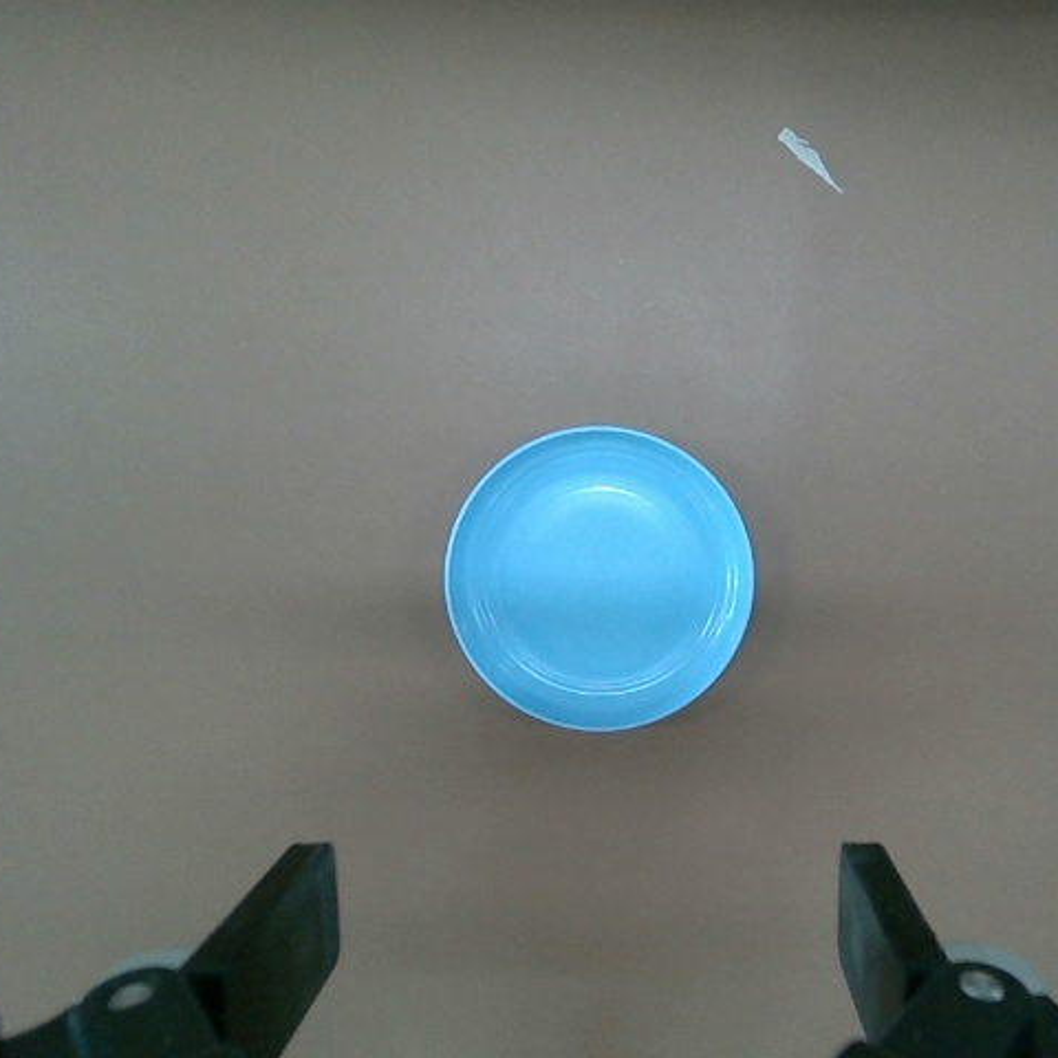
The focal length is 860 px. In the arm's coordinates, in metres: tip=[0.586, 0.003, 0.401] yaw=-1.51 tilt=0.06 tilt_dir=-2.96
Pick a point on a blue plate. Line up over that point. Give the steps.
Blue plate: pixel (600, 563)
Going straight down, the gripper lands at: (624, 546)
Gap right in the image ~ -0.016 m
Gap up in the image ~ -0.011 m
Image right, in the arm's axes = (cos(yaw), sin(yaw)) = (cos(-1.51), sin(-1.51)) = (0.061, -0.998)
Image up, in the arm's axes = (-sin(yaw), cos(yaw)) = (0.998, 0.061)
Move = gap right * image right + gap up * image up = -0.016 * (0.061, -0.998) + (-0.011) * (0.998, 0.061) = (-0.012, 0.015) m
Goal = tip + move = (0.586, 0.003) + (-0.012, 0.015) = (0.574, 0.018) m
Distance to move = sqrt((-0.012)**2 + 0.015**2) = 0.019 m
Lined up already (within 0.02 m)? 0.019 < 0.02, so yes
